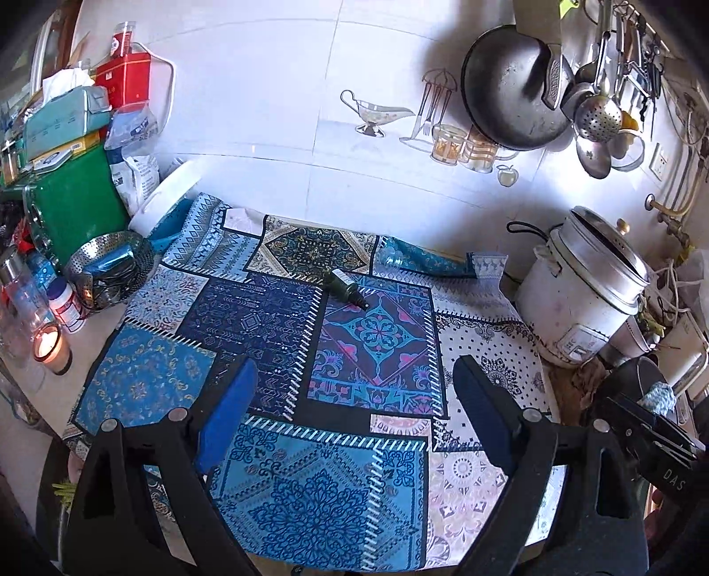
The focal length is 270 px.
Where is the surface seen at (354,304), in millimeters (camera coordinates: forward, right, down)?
(453, -1, 30)

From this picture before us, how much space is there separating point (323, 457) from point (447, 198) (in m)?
0.491

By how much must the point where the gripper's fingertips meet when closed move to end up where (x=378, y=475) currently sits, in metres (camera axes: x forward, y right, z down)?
(0.138, 0.028, 0.192)

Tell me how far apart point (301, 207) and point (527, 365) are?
1.825 ft

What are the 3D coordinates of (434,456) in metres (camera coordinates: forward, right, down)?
(0.296, 0.104, 0.223)

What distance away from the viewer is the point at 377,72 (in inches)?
14.08

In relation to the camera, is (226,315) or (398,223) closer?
(226,315)

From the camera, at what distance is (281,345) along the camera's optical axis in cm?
38.4

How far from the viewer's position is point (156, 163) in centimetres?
41.9

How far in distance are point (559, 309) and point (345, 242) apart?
44.4cm

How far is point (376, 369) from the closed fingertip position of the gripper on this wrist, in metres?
0.271

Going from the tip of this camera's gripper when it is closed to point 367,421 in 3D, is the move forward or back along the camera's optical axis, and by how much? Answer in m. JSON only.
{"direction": "forward", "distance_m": 0.192}

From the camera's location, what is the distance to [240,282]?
1.509ft

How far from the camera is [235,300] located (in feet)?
1.405

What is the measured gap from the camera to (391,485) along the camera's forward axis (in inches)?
10.27

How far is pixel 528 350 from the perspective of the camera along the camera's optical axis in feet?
1.490

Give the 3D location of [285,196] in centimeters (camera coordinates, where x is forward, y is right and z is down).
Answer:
(52.8, -14.3, -18.4)

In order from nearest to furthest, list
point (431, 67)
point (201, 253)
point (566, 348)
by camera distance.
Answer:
point (431, 67), point (566, 348), point (201, 253)

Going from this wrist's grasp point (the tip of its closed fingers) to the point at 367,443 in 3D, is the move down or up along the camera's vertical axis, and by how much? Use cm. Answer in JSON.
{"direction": "down", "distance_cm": 16.1}

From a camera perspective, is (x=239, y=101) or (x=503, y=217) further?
(x=503, y=217)

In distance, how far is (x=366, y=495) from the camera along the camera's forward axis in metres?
0.248

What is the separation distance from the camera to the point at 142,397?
262mm

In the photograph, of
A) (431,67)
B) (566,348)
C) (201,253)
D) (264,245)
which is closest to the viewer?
(431,67)

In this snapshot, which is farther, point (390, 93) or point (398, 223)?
point (398, 223)

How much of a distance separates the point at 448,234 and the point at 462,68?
342 mm

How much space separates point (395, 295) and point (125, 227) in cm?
57.6

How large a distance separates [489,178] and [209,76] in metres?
0.592
